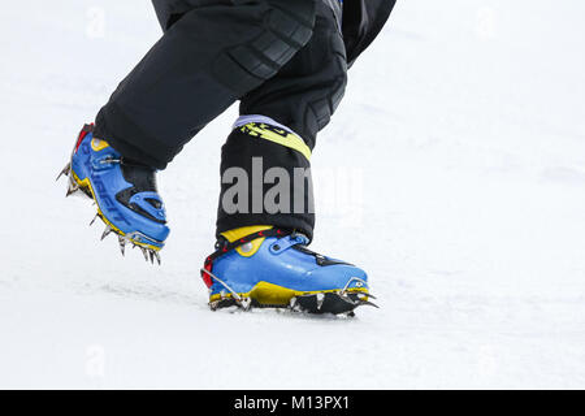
<question>Quick question, how long is the blue mountaineering boot at (281, 274)? Round it.</question>
<answer>Roughly 0.3 m</answer>
<question>What distance separates the yellow strap at (277, 137) from the camera? Round it.</question>
<answer>Roughly 2.2 m</answer>
<question>Estimate the camera's range to the blue mountaineering boot at (281, 274). Round it.</question>
<answer>Roughly 2.1 m</answer>
